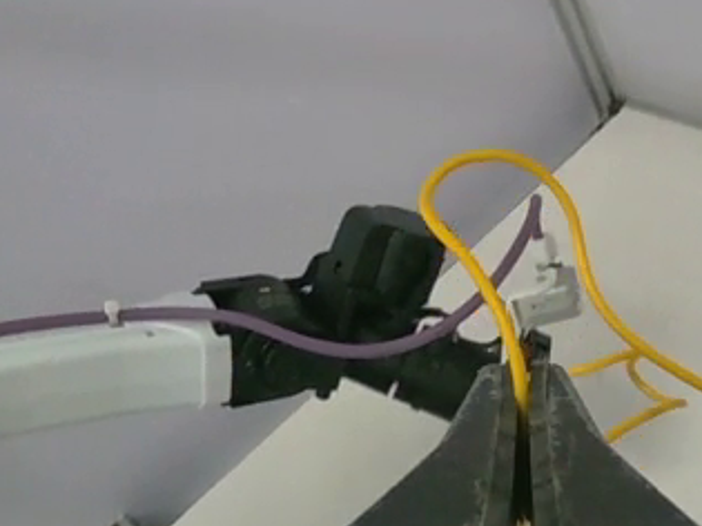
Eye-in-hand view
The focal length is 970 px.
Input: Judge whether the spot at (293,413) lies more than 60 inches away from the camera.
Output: no
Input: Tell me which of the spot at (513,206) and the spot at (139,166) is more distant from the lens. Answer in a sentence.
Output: It's the spot at (513,206).
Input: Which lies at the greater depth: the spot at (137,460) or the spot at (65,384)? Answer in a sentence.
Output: The spot at (137,460) lies farther out.
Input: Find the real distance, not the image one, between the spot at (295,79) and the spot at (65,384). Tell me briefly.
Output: Somewhere around 18.8 inches.
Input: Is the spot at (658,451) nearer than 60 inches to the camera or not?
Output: yes
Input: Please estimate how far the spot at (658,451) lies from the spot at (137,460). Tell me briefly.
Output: About 21.7 inches, straight-line.
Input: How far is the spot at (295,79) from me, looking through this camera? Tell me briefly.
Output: Somewhere near 37.7 inches.
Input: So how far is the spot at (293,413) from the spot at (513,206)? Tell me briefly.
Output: 13.8 inches
